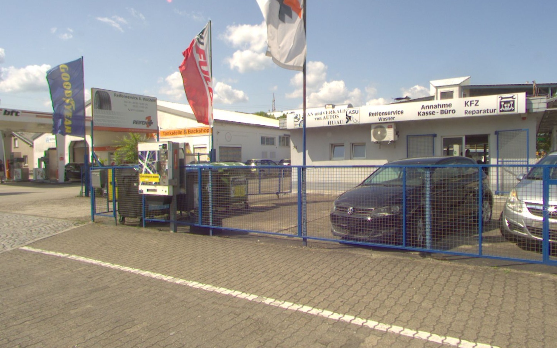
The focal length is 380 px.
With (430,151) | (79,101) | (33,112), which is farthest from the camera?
(33,112)

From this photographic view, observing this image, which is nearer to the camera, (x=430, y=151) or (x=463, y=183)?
(x=463, y=183)

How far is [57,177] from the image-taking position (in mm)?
29633

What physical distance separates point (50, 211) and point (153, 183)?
588cm

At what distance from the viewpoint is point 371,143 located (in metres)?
15.1

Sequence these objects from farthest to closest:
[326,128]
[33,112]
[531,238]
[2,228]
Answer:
[33,112], [326,128], [2,228], [531,238]

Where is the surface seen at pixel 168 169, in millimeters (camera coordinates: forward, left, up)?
(7367, 2110, 79)

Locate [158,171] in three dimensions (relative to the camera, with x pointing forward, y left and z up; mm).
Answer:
(7636, 2379, 49)

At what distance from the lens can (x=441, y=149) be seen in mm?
13584

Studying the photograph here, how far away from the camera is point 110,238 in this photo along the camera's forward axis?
7292 millimetres

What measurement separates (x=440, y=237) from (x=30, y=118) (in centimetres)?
2863

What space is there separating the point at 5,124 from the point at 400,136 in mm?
29414

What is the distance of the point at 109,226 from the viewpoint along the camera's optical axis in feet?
28.5

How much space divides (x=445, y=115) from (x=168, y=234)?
10.1 m

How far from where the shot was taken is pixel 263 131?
35.5 metres

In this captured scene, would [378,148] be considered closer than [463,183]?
No

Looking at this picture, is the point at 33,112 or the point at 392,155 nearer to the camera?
the point at 392,155

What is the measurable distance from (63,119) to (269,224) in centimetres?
1290

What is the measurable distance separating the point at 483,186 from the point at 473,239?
216 cm

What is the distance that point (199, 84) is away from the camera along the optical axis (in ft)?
40.0

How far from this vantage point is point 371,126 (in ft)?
49.5

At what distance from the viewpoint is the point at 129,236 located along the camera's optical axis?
728 centimetres

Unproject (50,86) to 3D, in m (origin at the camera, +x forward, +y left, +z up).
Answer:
(17.01, 9.97, 3.72)
